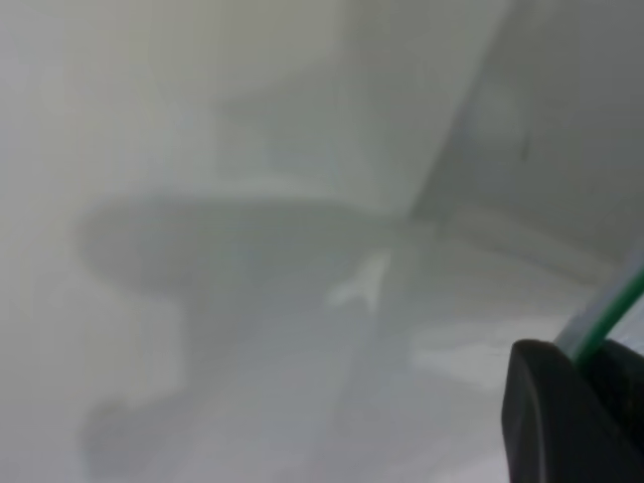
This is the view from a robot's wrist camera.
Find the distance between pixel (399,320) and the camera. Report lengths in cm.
Looks like 21.8 cm.
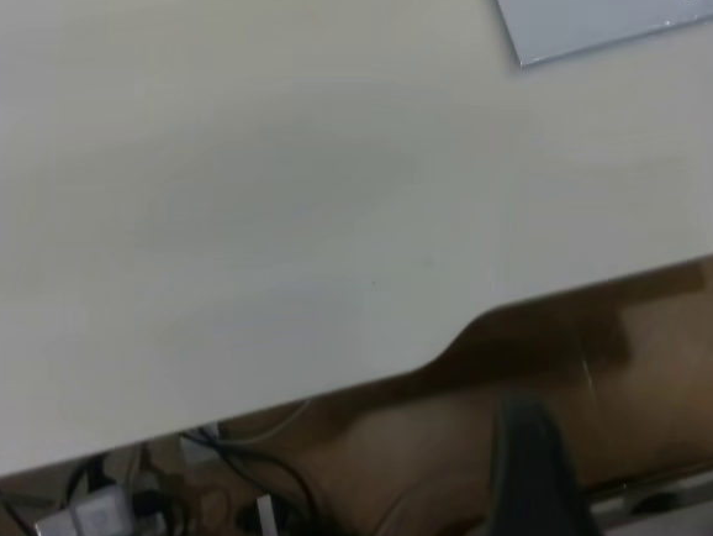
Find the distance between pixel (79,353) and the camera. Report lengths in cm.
Looks like 44.4 cm.
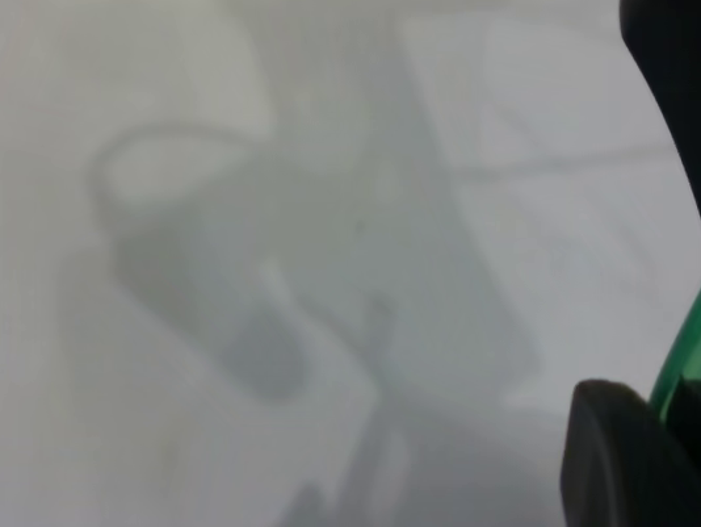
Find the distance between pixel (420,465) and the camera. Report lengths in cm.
Looks like 26.7 cm.
